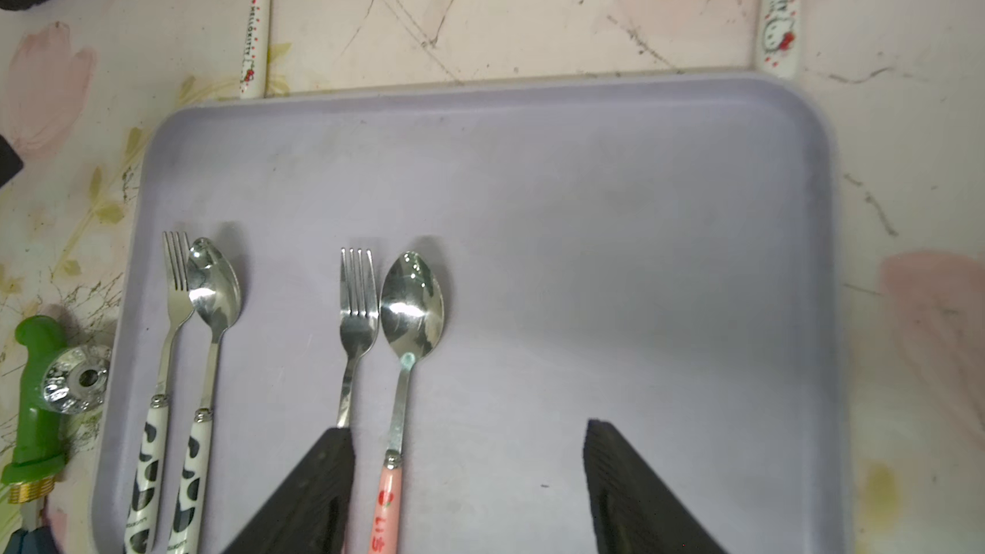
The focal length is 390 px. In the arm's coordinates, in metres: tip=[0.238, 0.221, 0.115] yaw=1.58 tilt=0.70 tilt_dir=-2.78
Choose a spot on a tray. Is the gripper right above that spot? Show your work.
Tray: pixel (617, 219)
Where the gripper would land: (522, 376)
Offset right in the image ~ 0.047 m
Offset up in the image ~ 0.070 m
Image right, in the arm's axes = (cos(yaw), sin(yaw)) = (cos(1.58), sin(1.58)) = (-0.009, 1.000)
Image up, in the arm's axes = (-sin(yaw), cos(yaw)) = (-1.000, -0.009)
Move = offset right * image right + offset up * image up = 0.047 * (-0.009, 1.000) + 0.070 * (-1.000, -0.009) = (-0.070, 0.046) m
Target = tip + move = (0.238, 0.221) + (-0.070, 0.046) = (0.168, 0.267) m
Distance to move = sqrt((-0.070)**2 + 0.046**2) = 0.084 m
Lined up (within 0.02 m)? 0.084 >= 0.02, so no
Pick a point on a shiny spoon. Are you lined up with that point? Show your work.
Shiny spoon: pixel (410, 291)
Where the gripper would land: (522, 376)
Offset right in the image ~ -0.054 m
Offset up in the image ~ 0.037 m
Image right, in the arm's axes = (cos(yaw), sin(yaw)) = (cos(1.58), sin(1.58)) = (-0.009, 1.000)
Image up, in the arm's axes = (-sin(yaw), cos(yaw)) = (-1.000, -0.009)
Move = offset right * image right + offset up * image up = -0.054 * (-0.009, 1.000) + 0.037 * (-1.000, -0.009) = (-0.037, -0.054) m
Target = tip + move = (0.238, 0.221) + (-0.037, -0.054) = (0.201, 0.167) m
Distance to move = sqrt((-0.037)**2 + (-0.054)**2) = 0.065 m
Lined up (within 0.02 m)? 0.065 >= 0.02, so no
